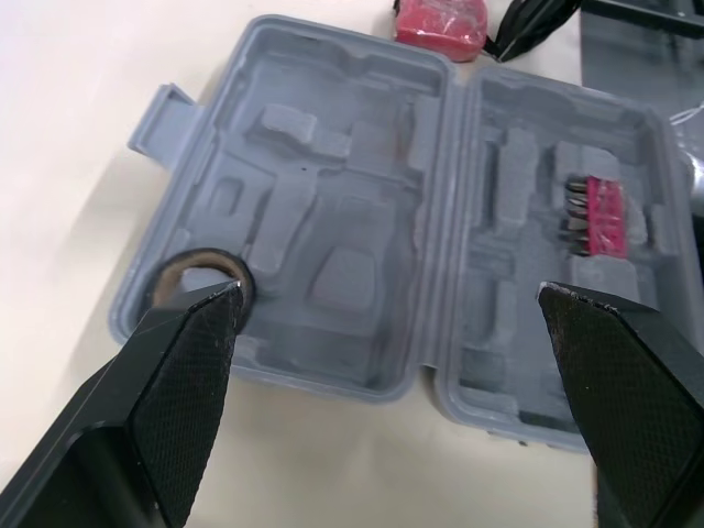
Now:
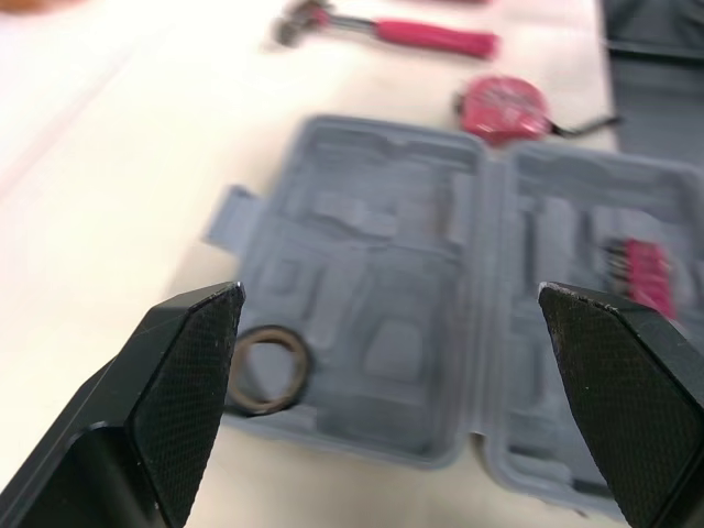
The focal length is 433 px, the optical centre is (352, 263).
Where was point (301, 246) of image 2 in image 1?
[245, 164]
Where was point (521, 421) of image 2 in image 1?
[472, 355]
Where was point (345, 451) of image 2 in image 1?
[290, 384]
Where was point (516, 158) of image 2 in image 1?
[481, 84]
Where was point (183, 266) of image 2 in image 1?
[104, 180]
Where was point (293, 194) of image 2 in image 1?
[236, 104]
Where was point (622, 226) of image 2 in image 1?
[583, 163]
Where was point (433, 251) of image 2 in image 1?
[391, 177]
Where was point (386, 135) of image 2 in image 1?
[345, 45]
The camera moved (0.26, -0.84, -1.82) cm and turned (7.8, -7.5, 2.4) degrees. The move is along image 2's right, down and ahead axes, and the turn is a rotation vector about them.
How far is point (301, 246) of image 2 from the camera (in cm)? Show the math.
Same point in image 1: (245, 164)
Lens distortion: small
Corrected for the turn = (245, 164) rotated by (-7.8, 7.5, -2.4) degrees = (303, 229)
Parallax in y = 229 - 246 = -17 px
Pixels from centre = 229 - 263 = -34 px
Depth = (focal length * move down - pixels from centre * move ahead) / parallax = (433 * (-0.84) - (-34) * (-1.82)) / (-17) = (-363.72 - 61.88) / (-17) = -425.6 / (-17) = 25.0 cm
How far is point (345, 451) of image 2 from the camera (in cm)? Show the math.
Same point in image 1: (290, 384)
Lens distortion: small
Corrected for the turn = (290, 384) rotated by (-7.8, 7.5, -2.4) degrees = (352, 450)
Parallax in x = 352 - 345 = 7 px, too small to triangulate
Depth by eye ≈ 17.4 cm
